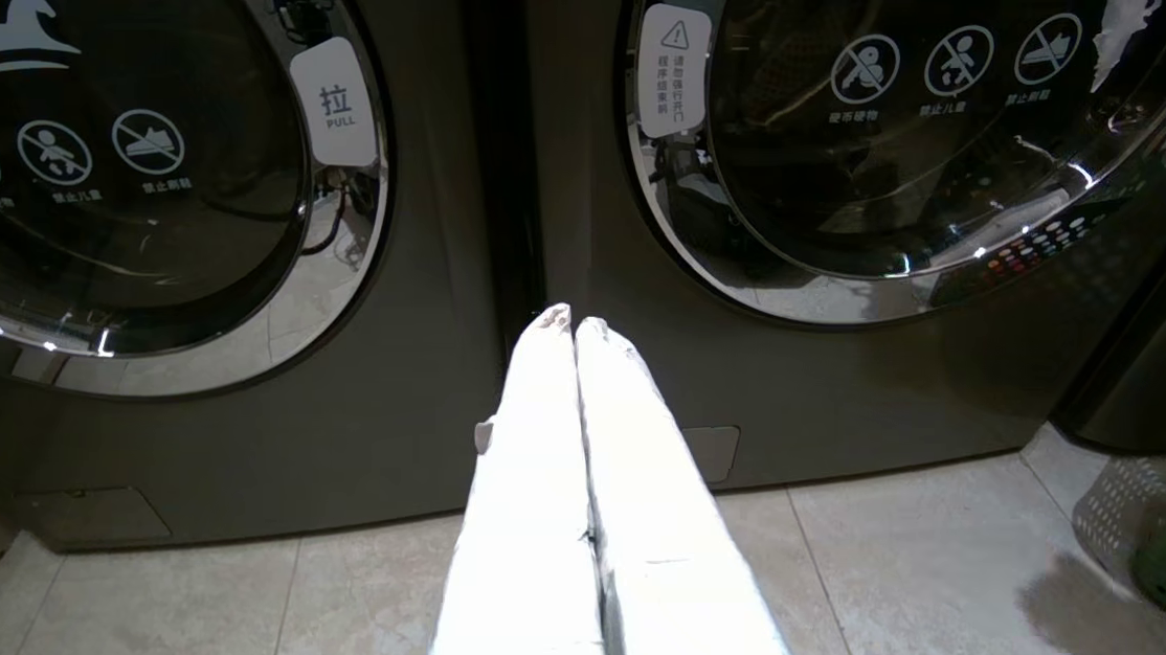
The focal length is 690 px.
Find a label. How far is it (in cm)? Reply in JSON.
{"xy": [326, 66], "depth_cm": 52.4}
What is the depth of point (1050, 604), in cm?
76.8
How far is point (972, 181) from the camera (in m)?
0.620
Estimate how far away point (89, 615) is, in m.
0.894
